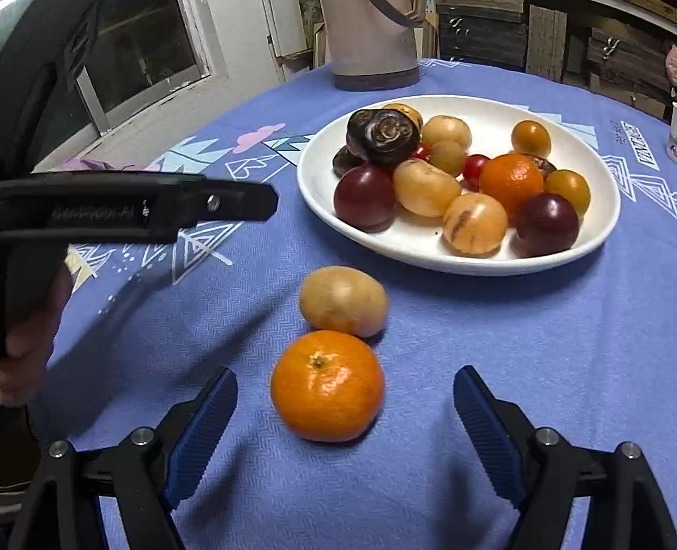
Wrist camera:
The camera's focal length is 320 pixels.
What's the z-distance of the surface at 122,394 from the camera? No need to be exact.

The surface at 122,394 sits about 16 cm away.

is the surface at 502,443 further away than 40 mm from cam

Yes.

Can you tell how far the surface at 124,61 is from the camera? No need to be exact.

90 cm or so.

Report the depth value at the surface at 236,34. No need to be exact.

Roughly 112 cm from the viewpoint.

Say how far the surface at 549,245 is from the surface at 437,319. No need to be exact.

Estimated: 8 cm.

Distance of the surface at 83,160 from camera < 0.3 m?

No.

